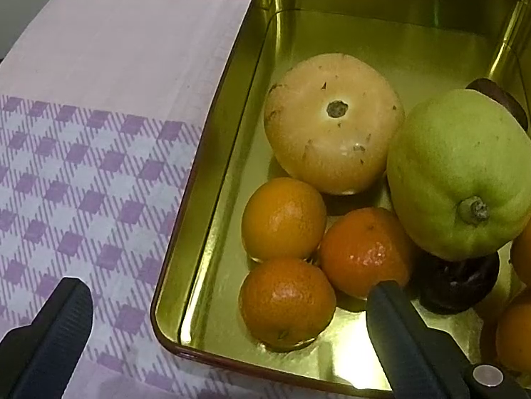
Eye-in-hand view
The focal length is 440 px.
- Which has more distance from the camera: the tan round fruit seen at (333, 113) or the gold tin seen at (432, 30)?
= gold tin
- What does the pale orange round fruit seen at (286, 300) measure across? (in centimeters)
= 4
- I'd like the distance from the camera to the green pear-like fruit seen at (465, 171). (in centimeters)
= 13
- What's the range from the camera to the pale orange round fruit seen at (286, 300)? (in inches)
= 6
